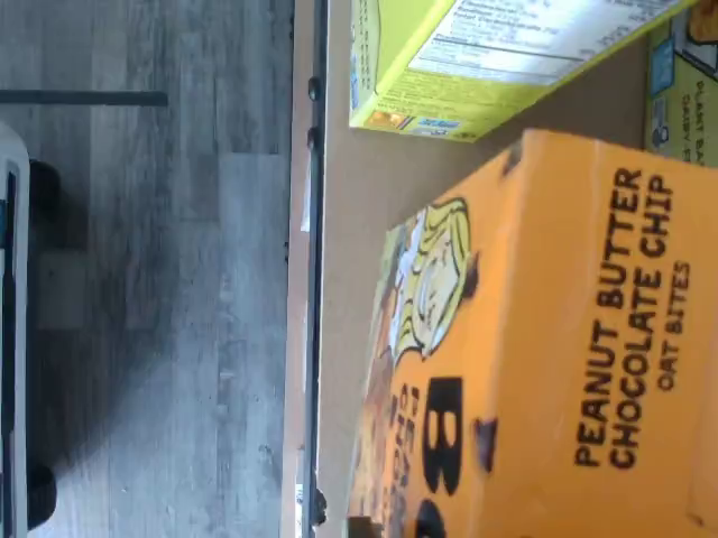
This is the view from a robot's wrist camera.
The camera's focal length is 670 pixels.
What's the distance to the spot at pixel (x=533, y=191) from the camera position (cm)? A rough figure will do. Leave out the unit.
11

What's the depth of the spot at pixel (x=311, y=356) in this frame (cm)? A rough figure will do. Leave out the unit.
27

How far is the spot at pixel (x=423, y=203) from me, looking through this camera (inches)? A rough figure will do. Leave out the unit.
10

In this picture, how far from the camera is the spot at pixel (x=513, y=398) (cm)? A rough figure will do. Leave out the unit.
10

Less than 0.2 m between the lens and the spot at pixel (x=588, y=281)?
Yes.

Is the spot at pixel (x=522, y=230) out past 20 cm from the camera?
No.

